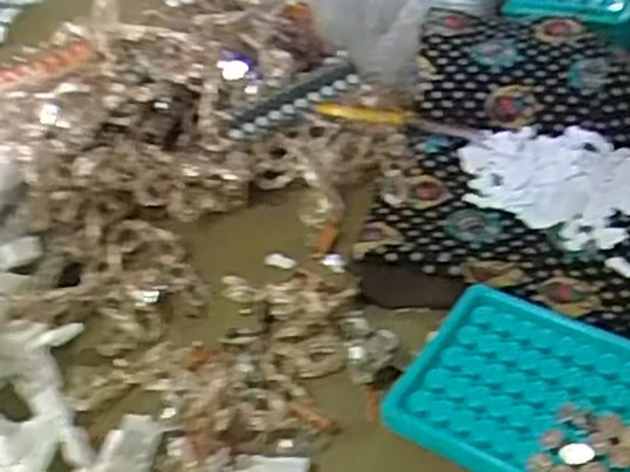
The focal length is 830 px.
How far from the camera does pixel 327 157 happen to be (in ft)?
1.802

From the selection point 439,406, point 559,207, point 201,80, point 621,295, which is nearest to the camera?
point 439,406

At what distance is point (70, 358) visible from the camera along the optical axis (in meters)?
0.485

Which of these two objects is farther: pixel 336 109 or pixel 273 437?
pixel 336 109

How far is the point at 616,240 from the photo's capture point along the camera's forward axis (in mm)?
472

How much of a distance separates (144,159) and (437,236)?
20.0cm

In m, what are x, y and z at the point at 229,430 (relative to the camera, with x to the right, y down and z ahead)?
(-0.040, 0.093, 0.409)

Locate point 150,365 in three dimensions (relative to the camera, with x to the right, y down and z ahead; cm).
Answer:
(-8.9, 7.0, 46.5)

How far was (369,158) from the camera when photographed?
559 millimetres

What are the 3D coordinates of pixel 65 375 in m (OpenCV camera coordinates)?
(-0.138, 0.077, 0.481)

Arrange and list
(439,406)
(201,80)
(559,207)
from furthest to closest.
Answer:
1. (201,80)
2. (559,207)
3. (439,406)

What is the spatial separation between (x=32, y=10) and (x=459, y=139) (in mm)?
507

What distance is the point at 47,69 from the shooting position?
575mm

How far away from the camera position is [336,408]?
1.410 ft

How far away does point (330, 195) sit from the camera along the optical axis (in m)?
0.542

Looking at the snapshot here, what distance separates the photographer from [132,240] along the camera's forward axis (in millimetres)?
545

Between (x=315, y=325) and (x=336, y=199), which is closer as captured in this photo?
(x=315, y=325)

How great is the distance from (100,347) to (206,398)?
9.3 cm

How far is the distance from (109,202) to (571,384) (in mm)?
320

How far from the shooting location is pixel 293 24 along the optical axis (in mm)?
568

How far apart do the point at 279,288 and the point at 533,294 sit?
14.0 cm

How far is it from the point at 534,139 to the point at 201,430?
0.944 ft
